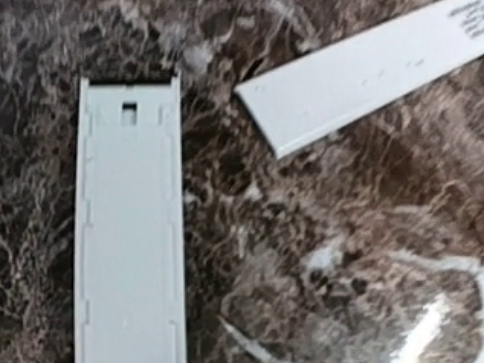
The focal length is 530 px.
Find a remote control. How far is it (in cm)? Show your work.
Position in the image: (132, 316)
Edge pixels: (75, 327), (184, 324)
Apparent size = √((184 - 75)² + (327 - 324)²) = 109 px
Real size ≈ 2.9 cm
Distance = focal length · real size / apparent size = 530 · 2.9 / 109 = 14.1 cm
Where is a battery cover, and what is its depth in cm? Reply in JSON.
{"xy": [390, 63], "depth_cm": 18.0}
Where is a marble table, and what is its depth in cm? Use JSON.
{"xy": [405, 301], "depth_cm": 16.2}
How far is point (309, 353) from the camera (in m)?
0.16
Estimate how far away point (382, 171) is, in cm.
17.3
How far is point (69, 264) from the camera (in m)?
0.16
